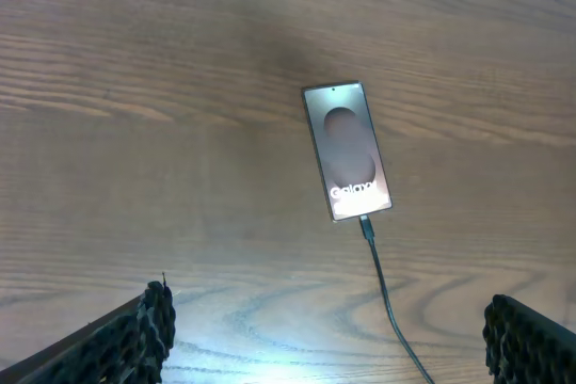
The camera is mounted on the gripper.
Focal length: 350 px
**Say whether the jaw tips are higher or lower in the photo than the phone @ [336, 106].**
Lower.

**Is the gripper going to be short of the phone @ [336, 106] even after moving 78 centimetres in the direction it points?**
No.

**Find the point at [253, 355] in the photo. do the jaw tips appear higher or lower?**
Higher.

